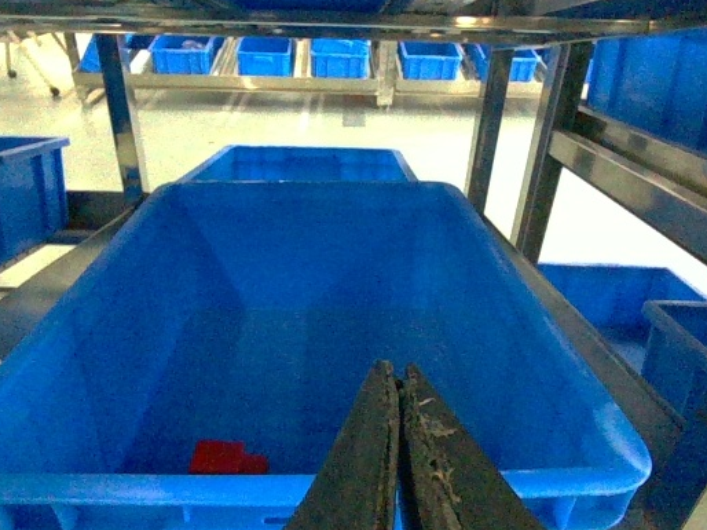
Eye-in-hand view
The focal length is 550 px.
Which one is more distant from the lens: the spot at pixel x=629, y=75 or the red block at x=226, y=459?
the spot at pixel x=629, y=75
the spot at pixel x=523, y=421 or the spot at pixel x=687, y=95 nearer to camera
the spot at pixel x=523, y=421
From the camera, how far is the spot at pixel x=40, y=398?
approx. 30.3 centimetres
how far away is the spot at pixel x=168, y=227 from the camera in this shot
approx. 56.6 centimetres
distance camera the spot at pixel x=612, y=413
approx. 27.1 centimetres
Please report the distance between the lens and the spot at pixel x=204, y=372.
approx. 56.0 centimetres
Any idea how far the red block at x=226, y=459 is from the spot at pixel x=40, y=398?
approx. 13.6 centimetres
